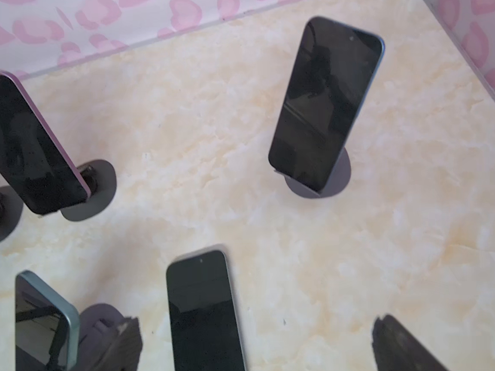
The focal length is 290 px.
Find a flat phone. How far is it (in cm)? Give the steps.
Pixel: (205, 334)
Opposite edges: (171, 340), (241, 333)
Span in pixels = sqrt((241 - 171)^2 + (340 - 333)^2) = 70 px
Actual span ≈ 7.3 cm
Distance = focal length * actual span / span in pixels = 290 * 7.3 / 70 = 30.2 cm
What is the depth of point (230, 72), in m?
0.451
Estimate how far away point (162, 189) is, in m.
0.382
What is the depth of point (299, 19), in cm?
47.7
